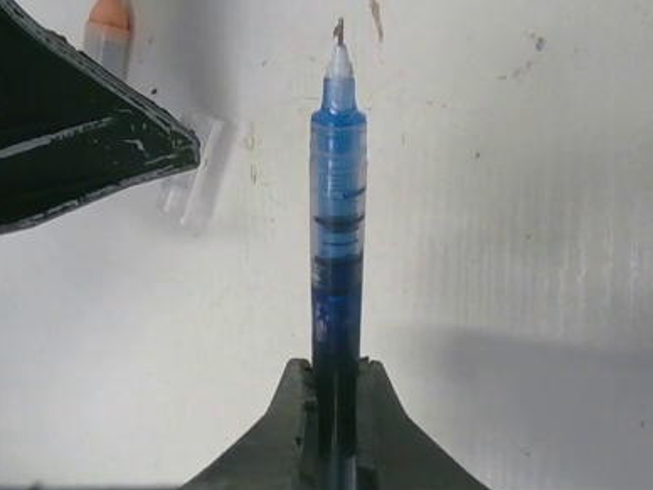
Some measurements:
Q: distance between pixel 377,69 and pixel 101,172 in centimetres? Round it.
10 centimeters
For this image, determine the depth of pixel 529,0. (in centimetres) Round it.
17 centimeters
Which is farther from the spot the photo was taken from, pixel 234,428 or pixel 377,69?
pixel 234,428
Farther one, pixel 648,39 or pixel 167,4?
pixel 167,4
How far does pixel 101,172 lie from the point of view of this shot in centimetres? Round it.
22 centimeters
